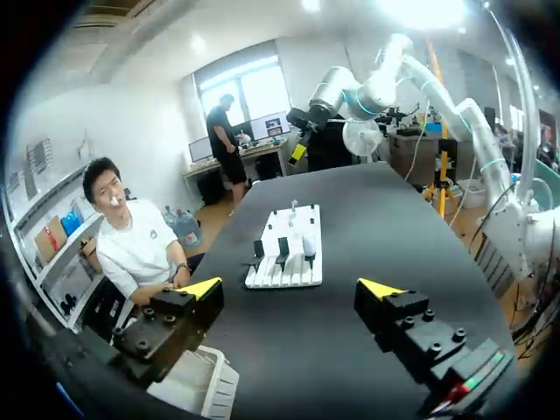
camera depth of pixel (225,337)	0.26 m.
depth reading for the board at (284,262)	0.37 m.
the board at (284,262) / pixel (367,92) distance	0.49 m.
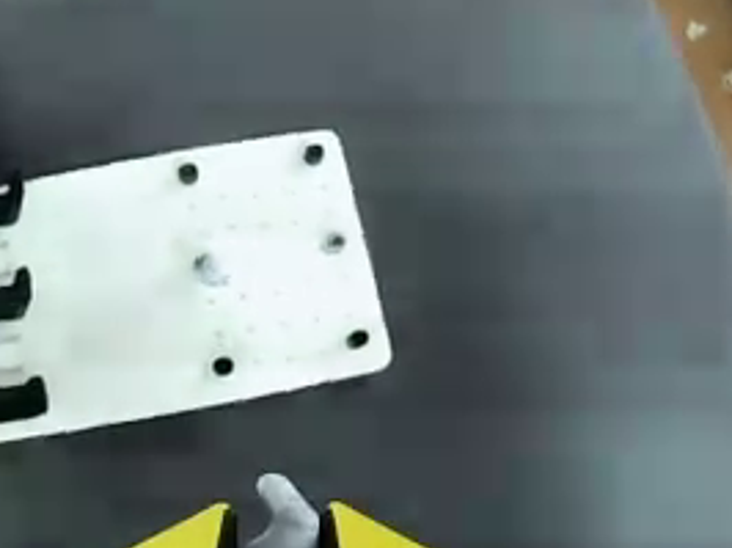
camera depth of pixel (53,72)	0.35 m.
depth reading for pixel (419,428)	0.35 m.
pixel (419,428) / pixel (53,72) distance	0.35 m.
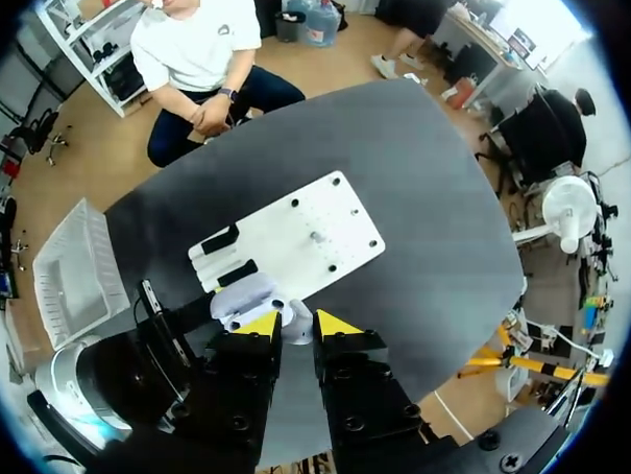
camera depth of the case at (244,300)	0.13 m.
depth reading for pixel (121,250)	0.32 m.
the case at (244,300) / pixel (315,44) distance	2.04 m.
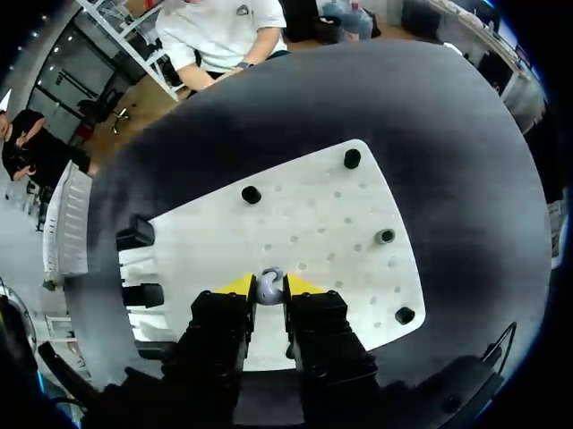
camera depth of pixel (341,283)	0.12 m.
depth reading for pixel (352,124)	0.15 m.
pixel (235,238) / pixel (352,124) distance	0.14 m.
